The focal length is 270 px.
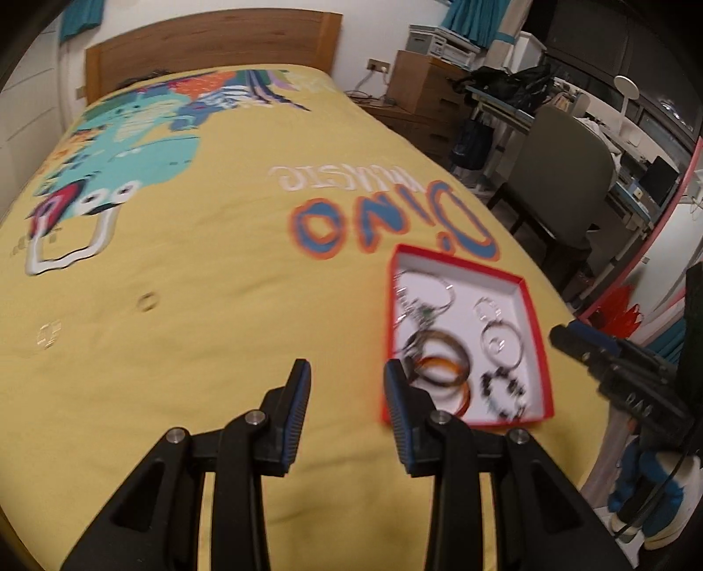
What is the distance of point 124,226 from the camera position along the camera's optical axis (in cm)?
28.9

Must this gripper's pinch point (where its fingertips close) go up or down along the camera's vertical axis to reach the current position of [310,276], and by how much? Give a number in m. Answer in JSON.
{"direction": "up", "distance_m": 0.057}

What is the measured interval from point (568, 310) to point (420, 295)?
0.337 m

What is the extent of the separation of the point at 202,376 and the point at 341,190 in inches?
13.35

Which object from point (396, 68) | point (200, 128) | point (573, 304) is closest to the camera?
point (200, 128)

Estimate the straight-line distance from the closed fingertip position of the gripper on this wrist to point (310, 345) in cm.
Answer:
12.9

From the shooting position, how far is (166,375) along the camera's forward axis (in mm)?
203

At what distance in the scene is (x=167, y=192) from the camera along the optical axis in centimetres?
34.7

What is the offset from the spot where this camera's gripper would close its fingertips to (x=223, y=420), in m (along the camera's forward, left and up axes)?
(0.064, 0.105, -0.071)

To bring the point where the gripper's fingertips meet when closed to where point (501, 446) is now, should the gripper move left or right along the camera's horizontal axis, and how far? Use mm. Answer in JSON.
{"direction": "right", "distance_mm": 47}

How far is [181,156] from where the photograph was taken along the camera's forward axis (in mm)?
429

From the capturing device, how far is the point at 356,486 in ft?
0.606

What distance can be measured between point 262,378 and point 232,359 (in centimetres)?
3.4

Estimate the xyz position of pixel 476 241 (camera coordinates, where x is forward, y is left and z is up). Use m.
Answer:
(0.410, -0.214, 0.091)

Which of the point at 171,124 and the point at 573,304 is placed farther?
the point at 573,304

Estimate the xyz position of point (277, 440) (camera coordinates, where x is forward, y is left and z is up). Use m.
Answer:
(0.071, 0.021, -0.043)

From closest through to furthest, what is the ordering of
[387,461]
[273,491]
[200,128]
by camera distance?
[273,491]
[387,461]
[200,128]

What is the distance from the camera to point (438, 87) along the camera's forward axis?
1193 millimetres

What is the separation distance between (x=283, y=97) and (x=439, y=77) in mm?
1002

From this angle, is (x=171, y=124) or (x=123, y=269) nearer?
(x=123, y=269)

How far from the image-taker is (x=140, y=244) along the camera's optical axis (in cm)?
27.7

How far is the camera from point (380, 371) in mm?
255

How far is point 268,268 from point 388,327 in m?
0.148

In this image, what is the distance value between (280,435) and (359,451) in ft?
0.534

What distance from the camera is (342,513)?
0.550 feet

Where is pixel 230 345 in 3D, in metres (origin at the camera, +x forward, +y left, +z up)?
(0.235, 0.111, -0.047)

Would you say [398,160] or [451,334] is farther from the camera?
[398,160]
